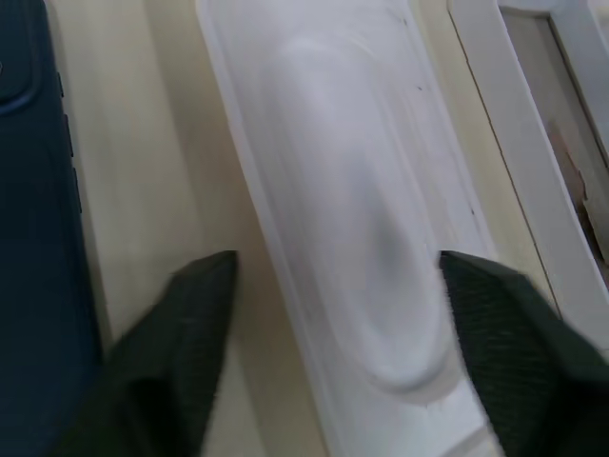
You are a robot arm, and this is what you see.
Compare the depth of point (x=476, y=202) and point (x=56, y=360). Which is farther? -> point (x=476, y=202)
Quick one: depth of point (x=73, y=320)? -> 8.1 centimetres
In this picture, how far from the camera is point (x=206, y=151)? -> 11.3 centimetres
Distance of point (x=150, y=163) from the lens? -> 10.6 centimetres
